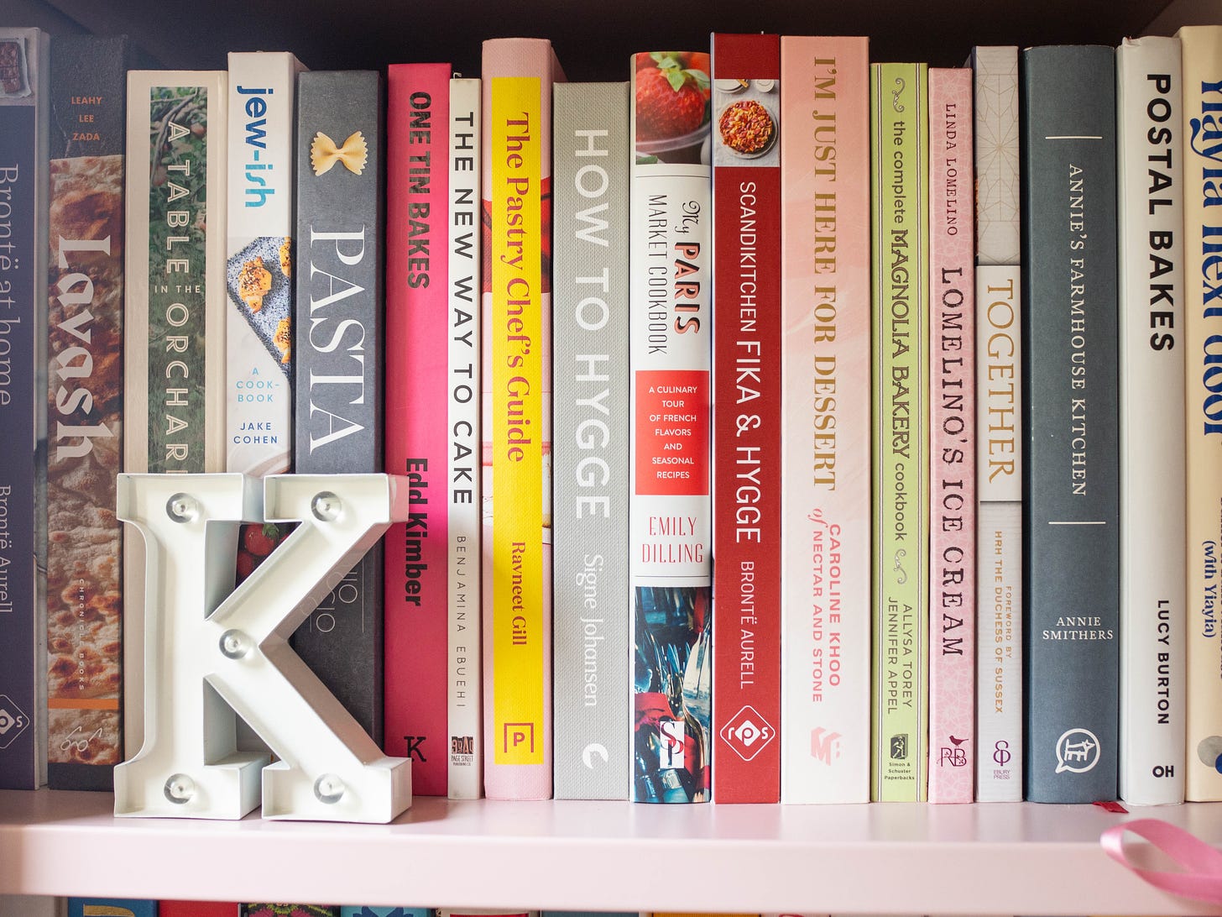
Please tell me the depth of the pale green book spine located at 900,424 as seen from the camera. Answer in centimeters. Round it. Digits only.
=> 36
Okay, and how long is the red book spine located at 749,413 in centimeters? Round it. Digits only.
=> 24
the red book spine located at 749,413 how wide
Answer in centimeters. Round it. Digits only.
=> 2
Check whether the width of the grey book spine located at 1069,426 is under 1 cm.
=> no
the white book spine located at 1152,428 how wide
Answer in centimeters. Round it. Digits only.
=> 2
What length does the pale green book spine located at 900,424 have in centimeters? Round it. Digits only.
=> 23
